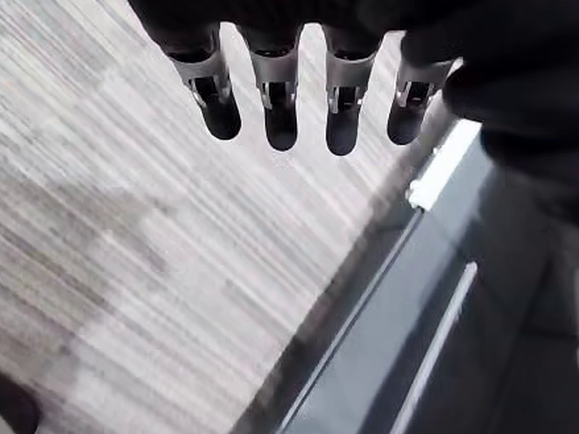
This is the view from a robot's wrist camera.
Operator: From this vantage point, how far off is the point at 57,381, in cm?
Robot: 51.3 cm
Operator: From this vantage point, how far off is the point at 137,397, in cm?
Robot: 54.6 cm
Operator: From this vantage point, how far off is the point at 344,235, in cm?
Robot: 73.2 cm
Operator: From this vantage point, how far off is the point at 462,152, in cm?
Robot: 67.1 cm
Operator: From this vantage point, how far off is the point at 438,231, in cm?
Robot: 62.1 cm
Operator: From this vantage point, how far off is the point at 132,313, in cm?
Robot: 56.2 cm
